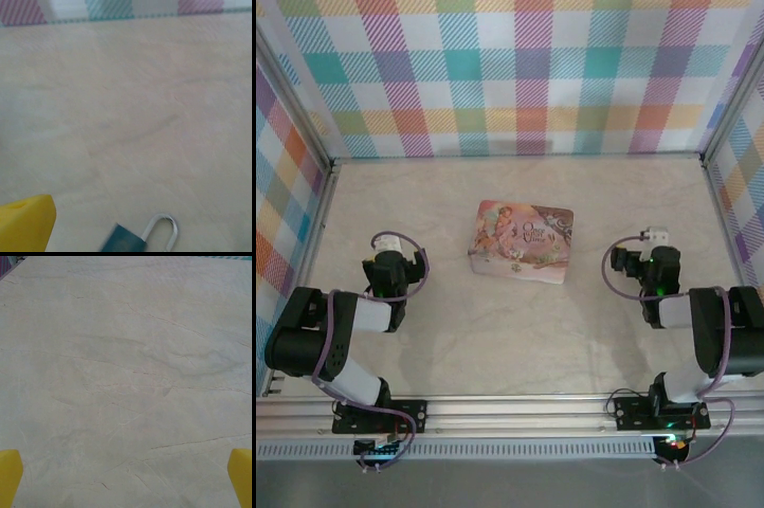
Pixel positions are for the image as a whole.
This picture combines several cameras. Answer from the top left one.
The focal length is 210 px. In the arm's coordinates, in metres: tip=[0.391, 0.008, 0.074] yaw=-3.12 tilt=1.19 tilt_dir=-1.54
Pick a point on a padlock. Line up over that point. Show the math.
Padlock: at (125, 241)
Spot straight below the gripper: (160, 239)
Offset right in the picture ≈ -0.022 m
Offset up in the picture ≈ -0.004 m
Picture right, in the arm's axes = (cos(yaw), sin(yaw)) = (cos(-3.12), sin(-3.12)) = (-1.000, -0.022)
Picture up, in the arm's axes = (-sin(yaw), cos(yaw)) = (0.022, -1.000)
Move = offset right × picture right + offset up × picture up = -0.022 × (-1.000, -0.022) + (-0.004) × (0.022, -1.000) = (0.022, 0.004) m
New position = tip + move = (0.391, 0.008) + (0.022, 0.004) = (0.413, 0.012) m
Distance to move = √(0.022² + 0.004²) = 0.022 m
Lined up before moving (within 0.02 m)? 0.022 ≥ 0.02, so no
